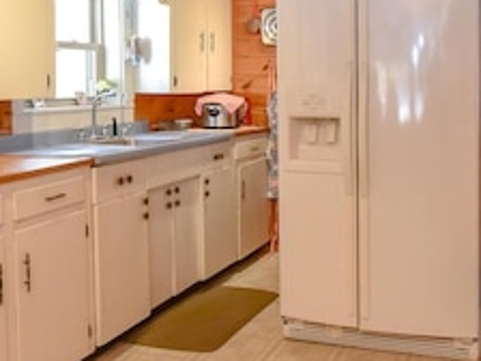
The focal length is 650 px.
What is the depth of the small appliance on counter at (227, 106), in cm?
454.3
